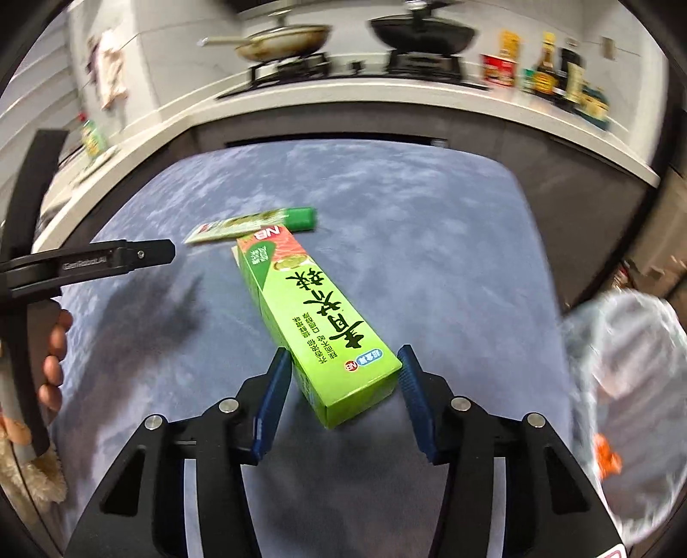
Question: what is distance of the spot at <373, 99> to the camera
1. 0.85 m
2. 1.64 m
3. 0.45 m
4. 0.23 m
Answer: 3

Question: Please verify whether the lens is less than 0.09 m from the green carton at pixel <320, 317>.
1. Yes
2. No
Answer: 2

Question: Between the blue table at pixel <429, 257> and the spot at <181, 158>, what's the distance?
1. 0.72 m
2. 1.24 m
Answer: 1

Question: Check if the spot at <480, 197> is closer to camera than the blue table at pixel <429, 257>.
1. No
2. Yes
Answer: 1

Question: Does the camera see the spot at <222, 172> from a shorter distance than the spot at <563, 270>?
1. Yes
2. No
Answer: 1

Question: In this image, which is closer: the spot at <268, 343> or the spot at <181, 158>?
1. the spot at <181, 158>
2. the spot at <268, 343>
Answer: 2

